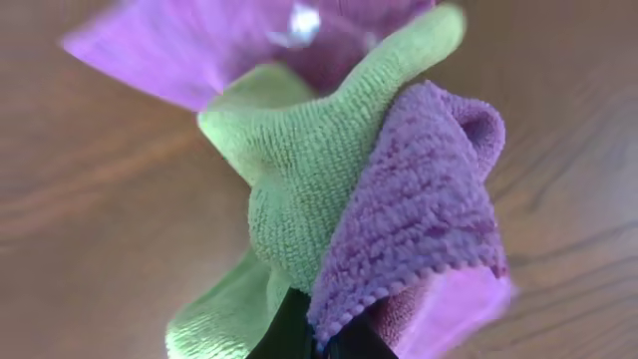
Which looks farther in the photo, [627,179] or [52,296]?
[52,296]

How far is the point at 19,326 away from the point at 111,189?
5.51 inches

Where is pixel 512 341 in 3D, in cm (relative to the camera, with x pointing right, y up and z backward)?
(15.4, -12.8, -25.0)

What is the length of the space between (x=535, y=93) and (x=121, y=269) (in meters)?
0.370

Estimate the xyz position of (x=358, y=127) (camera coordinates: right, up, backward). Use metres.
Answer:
(0.014, 0.016, -0.103)

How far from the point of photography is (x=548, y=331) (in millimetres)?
249

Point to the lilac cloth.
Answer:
(419, 219)

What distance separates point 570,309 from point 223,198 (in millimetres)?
288

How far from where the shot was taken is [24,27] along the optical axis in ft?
0.926

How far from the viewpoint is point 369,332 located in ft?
0.198

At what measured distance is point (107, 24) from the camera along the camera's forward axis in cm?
24.4

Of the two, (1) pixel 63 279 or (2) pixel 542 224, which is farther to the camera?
(1) pixel 63 279

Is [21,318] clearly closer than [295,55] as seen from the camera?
No

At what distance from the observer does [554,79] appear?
0.839ft

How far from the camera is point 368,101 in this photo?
0.103 m

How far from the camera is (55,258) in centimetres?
27.4

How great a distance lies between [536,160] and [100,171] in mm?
360

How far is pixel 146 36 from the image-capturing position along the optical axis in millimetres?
246
